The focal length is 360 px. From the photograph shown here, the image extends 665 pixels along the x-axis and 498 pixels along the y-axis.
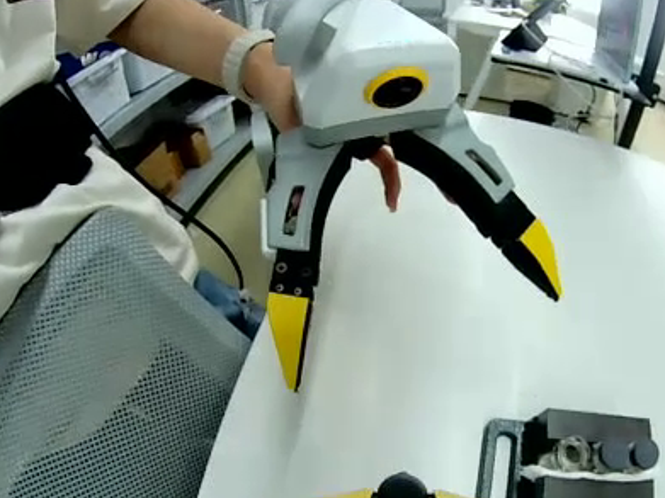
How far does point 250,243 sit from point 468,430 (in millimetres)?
1396

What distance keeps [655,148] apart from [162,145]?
11.079 ft

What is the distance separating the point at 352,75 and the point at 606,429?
0.759 feet

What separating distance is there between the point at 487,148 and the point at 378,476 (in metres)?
0.214

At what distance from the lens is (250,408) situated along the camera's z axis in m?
0.240

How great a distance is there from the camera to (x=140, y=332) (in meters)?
0.224

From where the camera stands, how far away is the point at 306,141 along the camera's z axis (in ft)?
0.593

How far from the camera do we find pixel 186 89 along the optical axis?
1.747m

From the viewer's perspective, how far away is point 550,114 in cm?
168.9

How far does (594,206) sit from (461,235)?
7.58 inches

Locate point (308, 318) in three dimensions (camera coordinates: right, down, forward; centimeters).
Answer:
(-1.2, 3.5, 17.8)

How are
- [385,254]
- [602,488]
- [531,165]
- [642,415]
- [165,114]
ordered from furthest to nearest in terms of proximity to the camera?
[165,114], [531,165], [385,254], [642,415], [602,488]

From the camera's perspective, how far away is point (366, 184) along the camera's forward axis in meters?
0.412

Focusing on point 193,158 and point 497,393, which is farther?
point 193,158

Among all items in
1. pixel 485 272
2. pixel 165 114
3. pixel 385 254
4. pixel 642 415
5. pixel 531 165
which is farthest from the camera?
pixel 165 114

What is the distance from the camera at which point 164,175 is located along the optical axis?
4.855 feet

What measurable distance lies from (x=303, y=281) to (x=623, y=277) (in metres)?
0.314

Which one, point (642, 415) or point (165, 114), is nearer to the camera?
point (642, 415)

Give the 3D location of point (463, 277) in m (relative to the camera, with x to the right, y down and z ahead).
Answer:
(0.113, 0.023, 0.297)

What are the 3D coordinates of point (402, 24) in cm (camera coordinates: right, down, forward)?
(2.5, -10.0, 13.3)

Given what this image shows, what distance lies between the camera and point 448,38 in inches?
5.19

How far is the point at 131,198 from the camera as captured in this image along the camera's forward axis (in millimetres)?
239

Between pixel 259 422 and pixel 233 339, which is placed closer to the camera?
pixel 259 422
